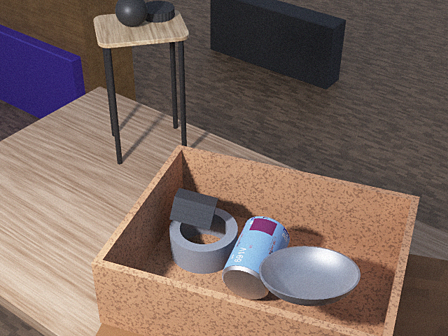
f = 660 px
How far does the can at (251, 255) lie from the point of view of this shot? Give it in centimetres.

That's 96.7 centimetres.

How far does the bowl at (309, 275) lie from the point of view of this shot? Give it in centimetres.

That's 97.4 centimetres.

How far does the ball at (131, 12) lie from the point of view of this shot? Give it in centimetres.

That's 113.9 centimetres.

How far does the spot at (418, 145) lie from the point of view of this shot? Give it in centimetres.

That's 249.5 centimetres.

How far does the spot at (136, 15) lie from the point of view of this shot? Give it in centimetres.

That's 114.4 centimetres.

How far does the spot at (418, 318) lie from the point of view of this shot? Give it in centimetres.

That's 97.8 centimetres.

